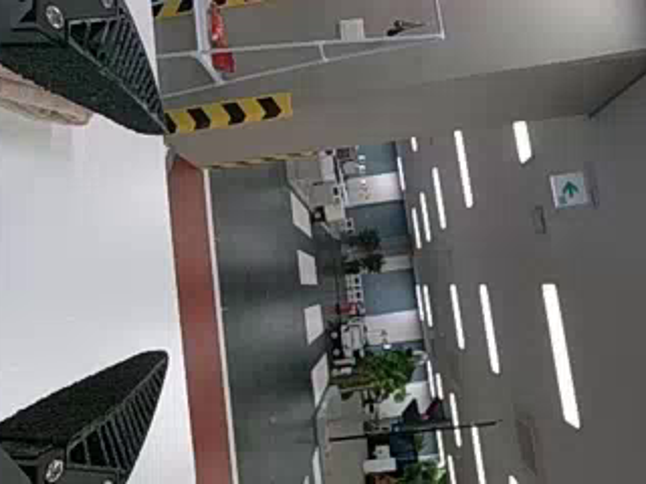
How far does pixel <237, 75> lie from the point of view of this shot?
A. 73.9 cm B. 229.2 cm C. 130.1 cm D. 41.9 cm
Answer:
B
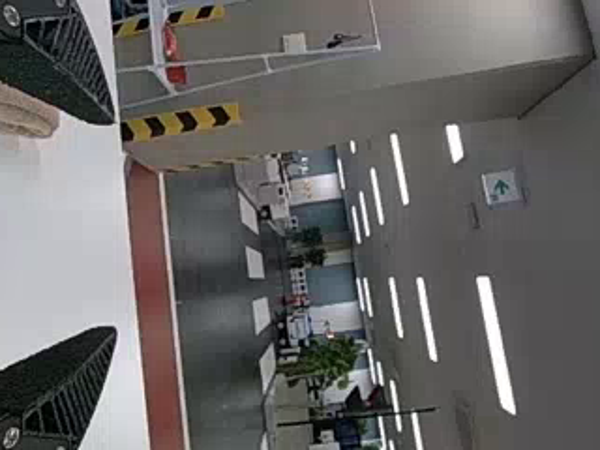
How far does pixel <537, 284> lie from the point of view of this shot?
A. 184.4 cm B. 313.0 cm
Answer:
B
